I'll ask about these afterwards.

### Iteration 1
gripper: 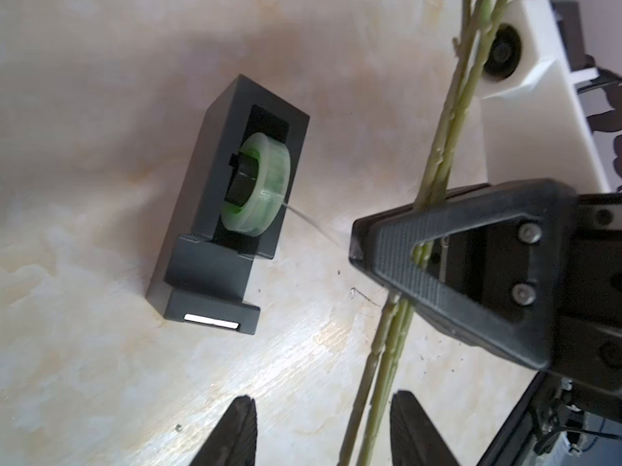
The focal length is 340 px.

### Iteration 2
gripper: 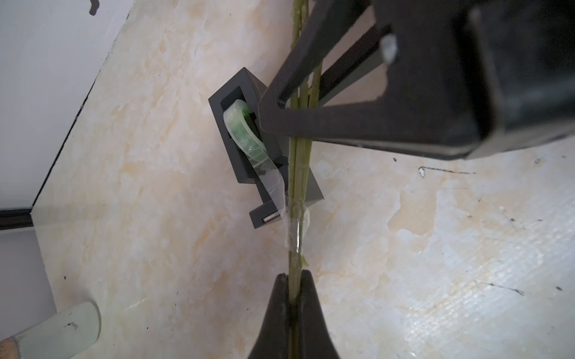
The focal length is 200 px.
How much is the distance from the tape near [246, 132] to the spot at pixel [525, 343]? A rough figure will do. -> ~222 mm
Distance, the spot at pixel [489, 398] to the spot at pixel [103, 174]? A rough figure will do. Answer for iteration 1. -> ~415 mm
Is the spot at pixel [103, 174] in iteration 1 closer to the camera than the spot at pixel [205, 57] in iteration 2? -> yes
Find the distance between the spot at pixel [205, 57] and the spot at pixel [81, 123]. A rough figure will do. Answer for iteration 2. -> ~307 mm
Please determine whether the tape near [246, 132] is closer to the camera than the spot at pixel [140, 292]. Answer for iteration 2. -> yes
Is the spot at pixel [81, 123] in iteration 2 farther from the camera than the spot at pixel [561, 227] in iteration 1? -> yes
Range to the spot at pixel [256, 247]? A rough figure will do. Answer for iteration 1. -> ~170 mm
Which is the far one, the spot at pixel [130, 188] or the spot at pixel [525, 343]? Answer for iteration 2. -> the spot at pixel [130, 188]
